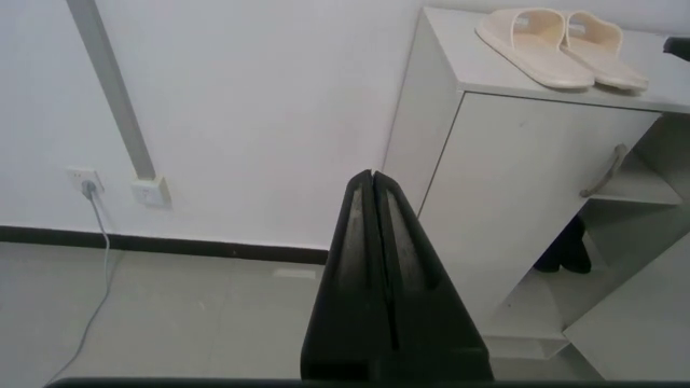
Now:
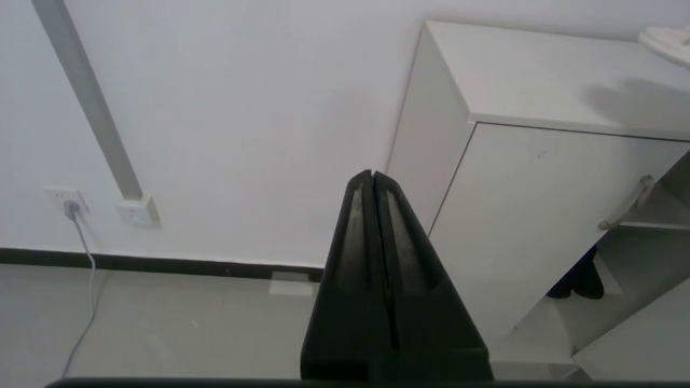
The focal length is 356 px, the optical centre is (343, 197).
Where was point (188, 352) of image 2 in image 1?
[197, 327]
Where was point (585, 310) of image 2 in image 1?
[575, 287]
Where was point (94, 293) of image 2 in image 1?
[107, 272]
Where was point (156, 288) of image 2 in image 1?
[167, 267]
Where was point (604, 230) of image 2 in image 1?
[584, 198]
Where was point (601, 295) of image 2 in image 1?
[588, 270]
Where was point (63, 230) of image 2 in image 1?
[80, 209]
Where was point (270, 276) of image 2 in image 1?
[275, 258]
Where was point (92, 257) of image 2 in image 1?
[107, 237]
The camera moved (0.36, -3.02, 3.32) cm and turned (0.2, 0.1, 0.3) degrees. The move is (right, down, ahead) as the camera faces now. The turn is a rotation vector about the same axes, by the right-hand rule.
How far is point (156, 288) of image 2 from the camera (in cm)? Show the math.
Same point in image 1: (167, 267)
Lens distortion: small
Without the rotation = (167, 267) rotated by (-0.2, -0.1, -0.3) degrees = (166, 269)
Parallax in y = 269 - 288 = -19 px
Pixels from centre = 269 - 197 = 72 px
Depth = (focal length * move down - pixels from centre * move ahead) / parallax = (356 * (-3.02) - 72 * 3.32) / (-19) = (-1075.12 - 239.04) / (-19) = -1314.16 / (-19) = 69.2 cm
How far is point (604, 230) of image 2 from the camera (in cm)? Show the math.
Same point in image 1: (584, 198)
Lens distortion: small
Without the rotation = (584, 198) rotated by (-0.2, -0.1, -0.3) degrees = (583, 198)
Parallax in y = 198 - 230 = -32 px
Pixels from centre = 198 - 197 = 1 px
Depth = (focal length * move down - pixels from centre * move ahead) / parallax = (356 * (-3.02) - 1 * 3.32) / (-32) = (-1075.12 - 3.32) / (-32) = -1078.44 / (-32) = 33.7 cm
